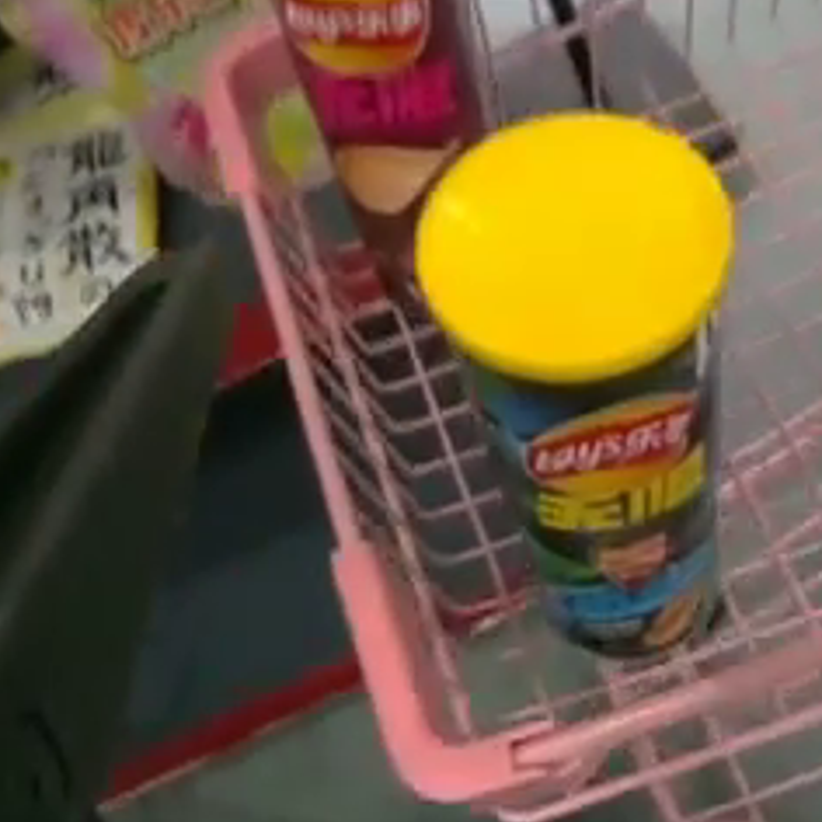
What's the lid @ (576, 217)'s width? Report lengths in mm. About 66 millimeters.
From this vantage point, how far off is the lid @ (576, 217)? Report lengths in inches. About 9.5 inches.
